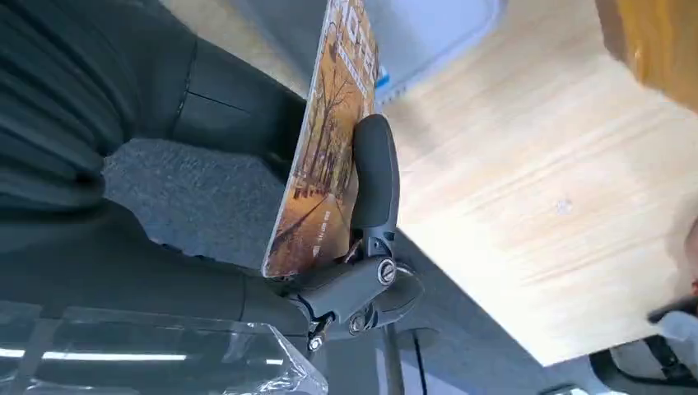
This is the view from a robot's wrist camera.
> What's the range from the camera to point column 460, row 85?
approx. 0.185 m
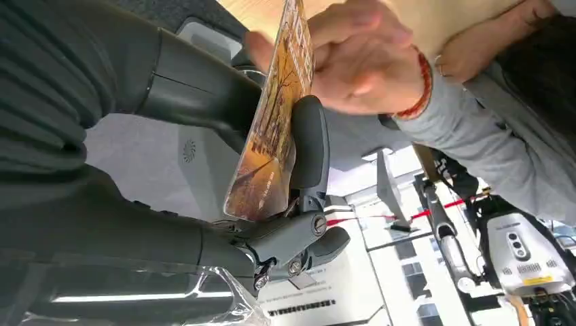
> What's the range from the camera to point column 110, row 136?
approx. 1.732 m
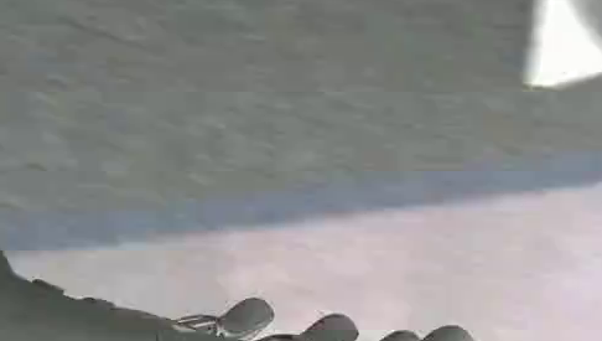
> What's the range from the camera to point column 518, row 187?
approx. 1.377 m
